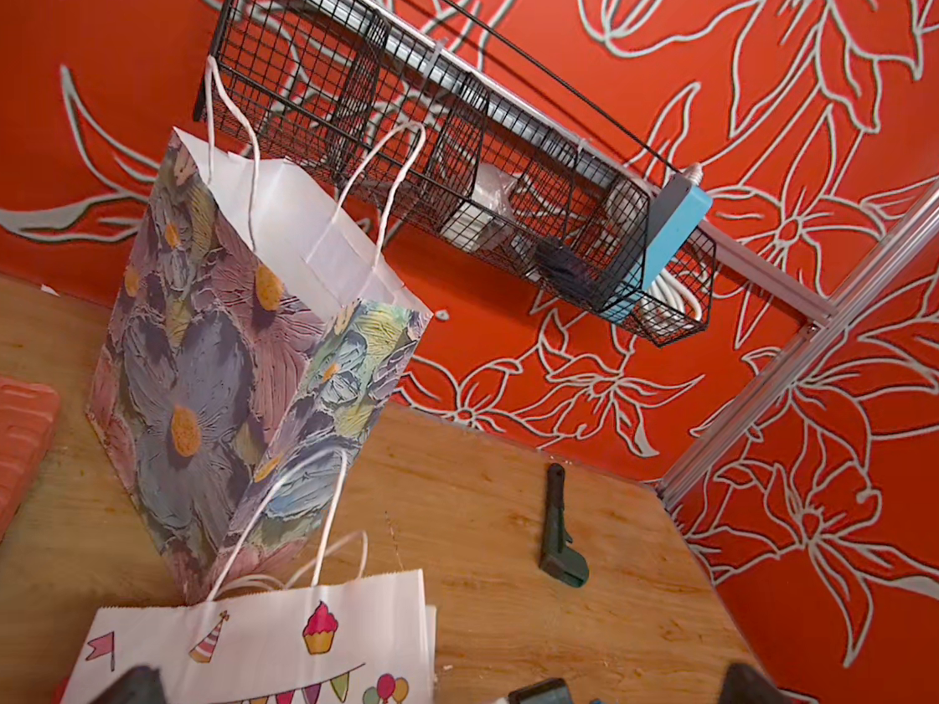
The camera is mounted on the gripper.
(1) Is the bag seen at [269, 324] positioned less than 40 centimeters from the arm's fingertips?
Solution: yes
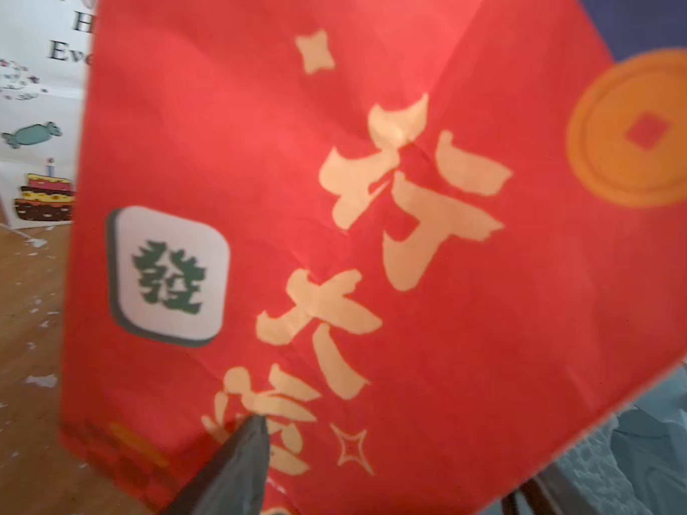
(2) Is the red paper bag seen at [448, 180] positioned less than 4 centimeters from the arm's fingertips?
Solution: no
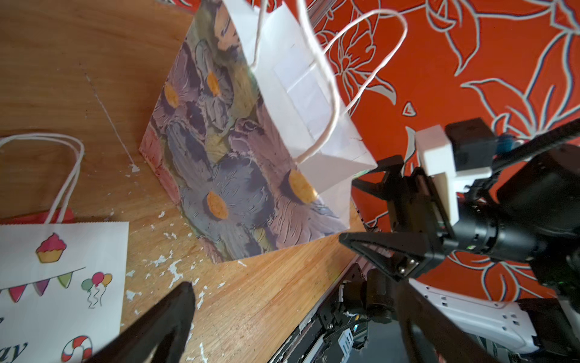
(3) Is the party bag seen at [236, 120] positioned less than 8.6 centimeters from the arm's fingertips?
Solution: no
